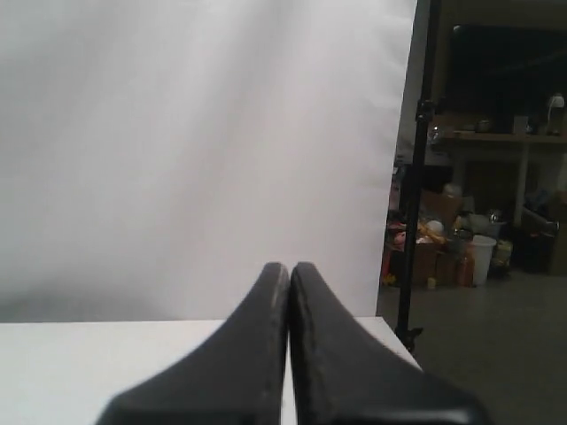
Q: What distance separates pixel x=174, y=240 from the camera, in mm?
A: 725mm
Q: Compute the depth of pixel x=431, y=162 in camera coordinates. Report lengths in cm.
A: 400.0cm
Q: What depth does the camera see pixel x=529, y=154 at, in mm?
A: 4050mm
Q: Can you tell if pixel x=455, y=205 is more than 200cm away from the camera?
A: yes
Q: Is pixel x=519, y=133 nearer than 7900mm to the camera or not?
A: yes
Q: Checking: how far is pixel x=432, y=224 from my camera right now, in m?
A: 3.668m
